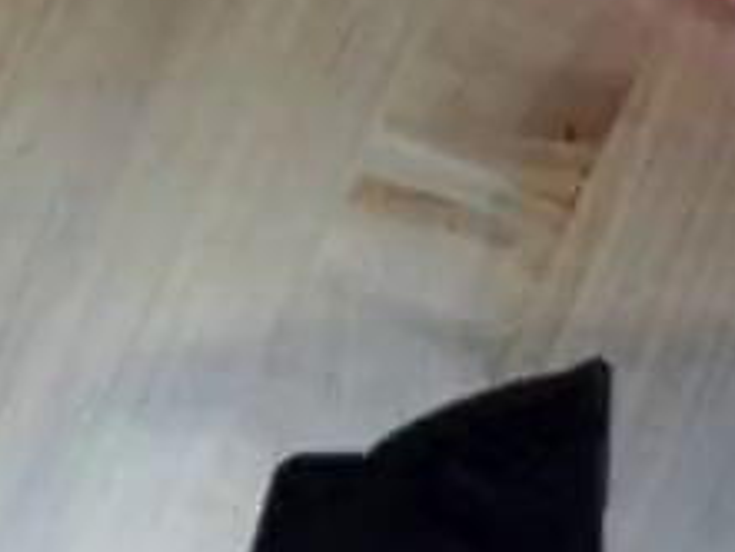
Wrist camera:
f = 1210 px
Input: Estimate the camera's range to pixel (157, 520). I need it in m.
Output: 0.27 m
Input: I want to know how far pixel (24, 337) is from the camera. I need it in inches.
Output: 11 in
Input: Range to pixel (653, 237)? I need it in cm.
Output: 26 cm
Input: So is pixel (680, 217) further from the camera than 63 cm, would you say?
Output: no
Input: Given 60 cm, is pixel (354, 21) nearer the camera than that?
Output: yes
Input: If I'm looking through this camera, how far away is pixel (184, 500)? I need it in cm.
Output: 27 cm
